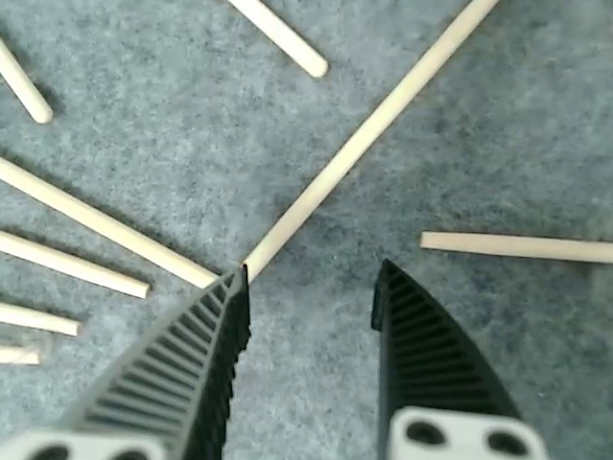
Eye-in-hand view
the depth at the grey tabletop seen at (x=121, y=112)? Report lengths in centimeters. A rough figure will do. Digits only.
14
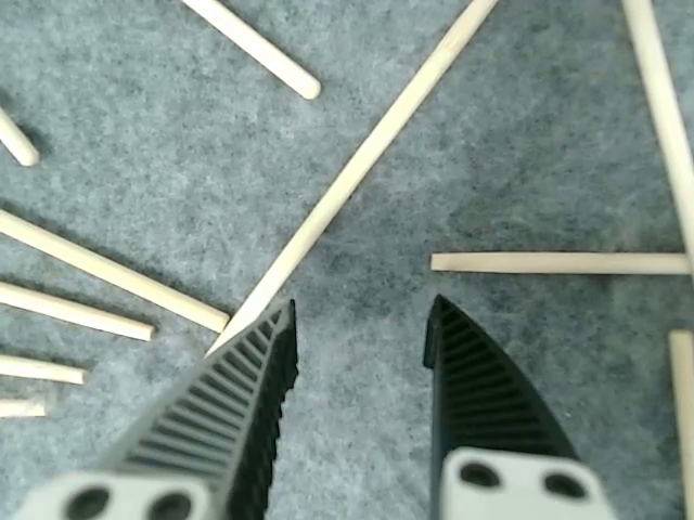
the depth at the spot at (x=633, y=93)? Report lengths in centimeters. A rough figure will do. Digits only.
13
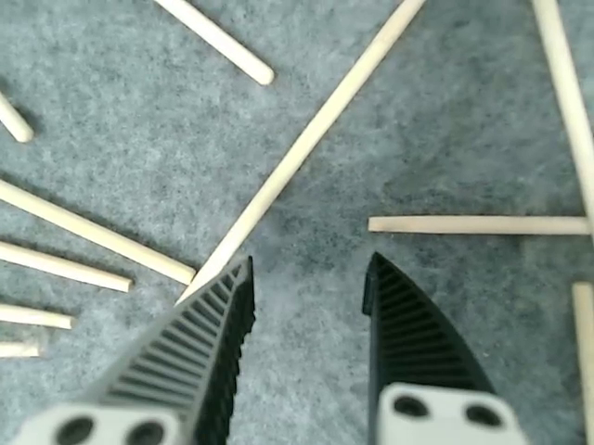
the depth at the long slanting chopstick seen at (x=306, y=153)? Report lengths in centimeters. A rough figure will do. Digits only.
13
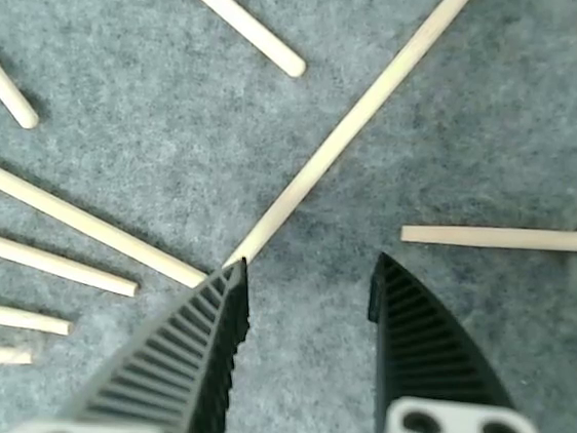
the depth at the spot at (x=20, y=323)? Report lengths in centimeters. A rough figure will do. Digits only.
15
